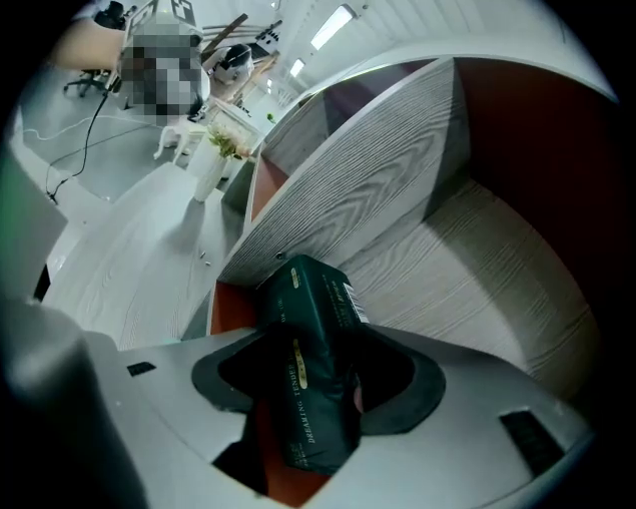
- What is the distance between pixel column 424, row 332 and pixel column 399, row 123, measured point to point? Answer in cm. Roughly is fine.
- Around 17 cm, point to point.
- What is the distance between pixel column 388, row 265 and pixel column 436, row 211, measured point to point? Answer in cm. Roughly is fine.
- Around 8 cm, point to point.
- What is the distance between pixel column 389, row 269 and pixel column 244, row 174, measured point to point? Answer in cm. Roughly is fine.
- Around 71 cm, point to point.
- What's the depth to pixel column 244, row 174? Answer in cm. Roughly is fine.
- That's 60 cm.
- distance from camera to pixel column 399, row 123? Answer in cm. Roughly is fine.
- It's about 7 cm away.
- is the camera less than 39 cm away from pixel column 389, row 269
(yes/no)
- Yes
